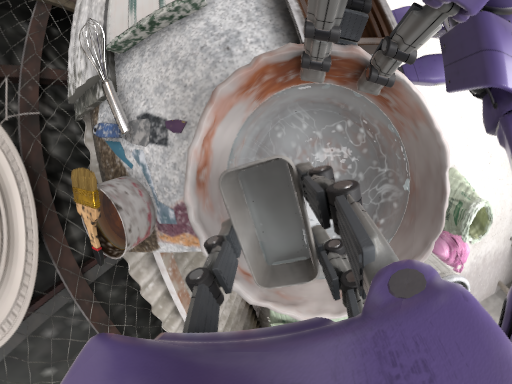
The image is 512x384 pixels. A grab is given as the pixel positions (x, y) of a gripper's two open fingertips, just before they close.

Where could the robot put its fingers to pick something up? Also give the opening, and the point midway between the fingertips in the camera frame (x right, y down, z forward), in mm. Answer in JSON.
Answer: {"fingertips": [[115, 124], [131, 89]], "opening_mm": 76, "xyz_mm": [-246, -156, 299]}

